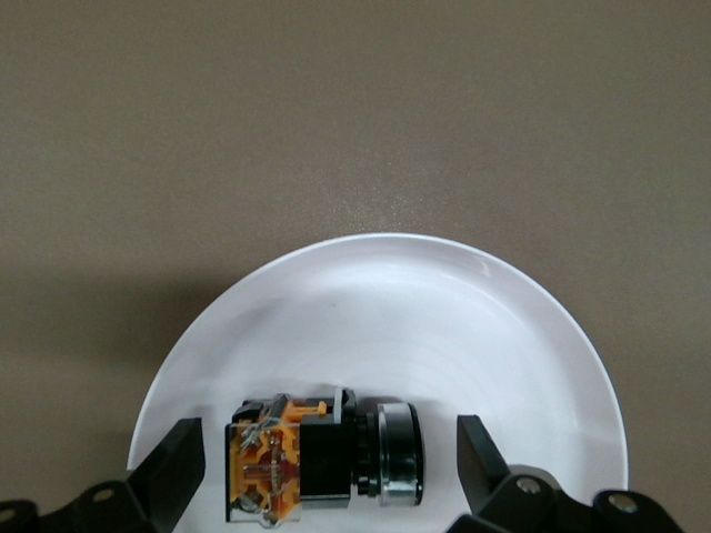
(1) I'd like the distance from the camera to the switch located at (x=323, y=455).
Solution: Around 14.5 cm.
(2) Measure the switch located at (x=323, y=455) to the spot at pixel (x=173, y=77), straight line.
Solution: Around 15.0 cm.
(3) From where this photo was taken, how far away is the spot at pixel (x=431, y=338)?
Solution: Around 17.0 cm.
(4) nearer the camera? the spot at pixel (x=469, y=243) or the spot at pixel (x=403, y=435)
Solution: The spot at pixel (x=403, y=435).
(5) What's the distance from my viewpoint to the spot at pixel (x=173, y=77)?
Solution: Around 16.4 cm.
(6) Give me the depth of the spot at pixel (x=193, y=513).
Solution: Around 16.1 cm.
